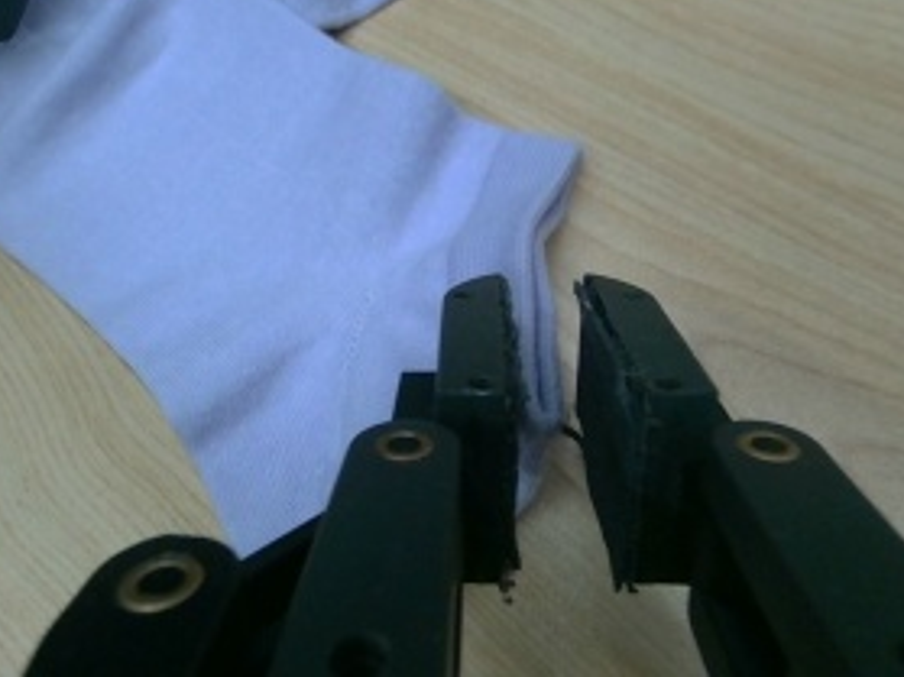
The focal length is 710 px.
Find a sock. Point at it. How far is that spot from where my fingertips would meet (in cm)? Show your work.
Where the fingertips would meet: pixel (537, 328), depth: about 11.2 cm
Sock: pixel (247, 189), depth: about 14.8 cm
Forward = object depth - fingertip depth = 14.8 - 11.2 = 3.6 cm
Right of the fingertips: about -5.8 cm
Down from the fingertips: about -2.7 cm
Distance = sqrt(forward^2 + right^2 + down^2) = sqrt(3.6^2 + (-5.8)^2 + (-2.7)^2) = 7.3 cm
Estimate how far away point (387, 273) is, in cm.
12.5
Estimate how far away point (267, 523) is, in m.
0.10
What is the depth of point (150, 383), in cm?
13.7
